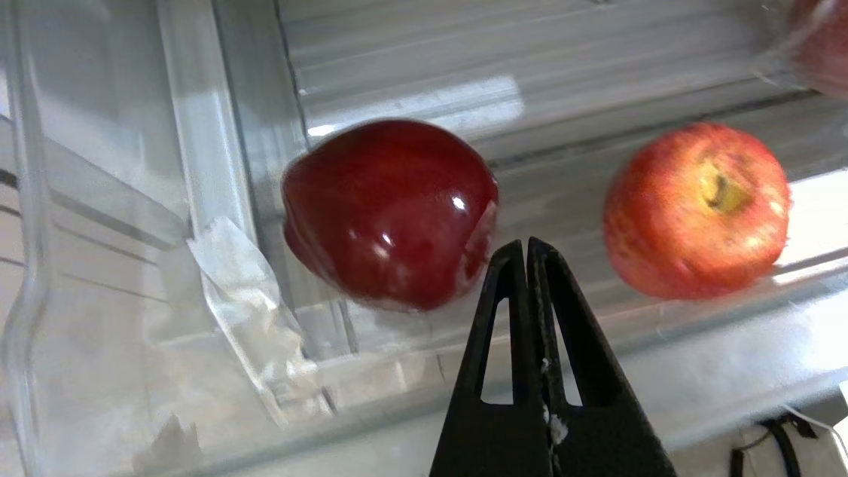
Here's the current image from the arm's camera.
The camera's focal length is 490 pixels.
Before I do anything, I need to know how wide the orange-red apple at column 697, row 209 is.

about 7.1 centimeters

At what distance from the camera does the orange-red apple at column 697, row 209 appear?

about 18.6 centimeters

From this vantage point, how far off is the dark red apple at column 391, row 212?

about 17.7 centimeters

